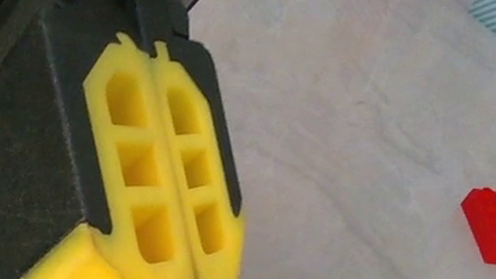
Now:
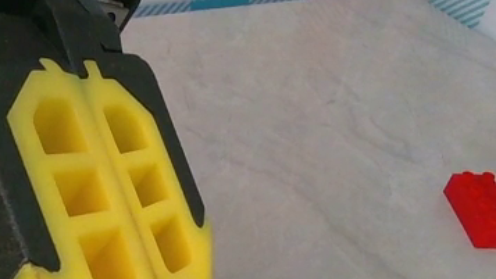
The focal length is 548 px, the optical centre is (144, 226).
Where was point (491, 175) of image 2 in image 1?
out of view
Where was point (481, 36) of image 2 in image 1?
out of view
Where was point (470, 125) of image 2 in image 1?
[494, 141]
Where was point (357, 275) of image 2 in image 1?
[369, 276]
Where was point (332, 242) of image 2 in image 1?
[348, 241]
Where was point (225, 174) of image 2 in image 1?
[251, 162]
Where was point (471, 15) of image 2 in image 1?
out of view
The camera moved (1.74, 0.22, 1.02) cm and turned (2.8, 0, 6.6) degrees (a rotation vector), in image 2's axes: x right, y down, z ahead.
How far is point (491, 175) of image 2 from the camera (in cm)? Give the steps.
In image 1: out of view, so can't triangulate
Depth by eye ≈ 41.7 cm
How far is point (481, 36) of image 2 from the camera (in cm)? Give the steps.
In image 1: out of view, so can't triangulate
Depth by eye ≈ 64.5 cm
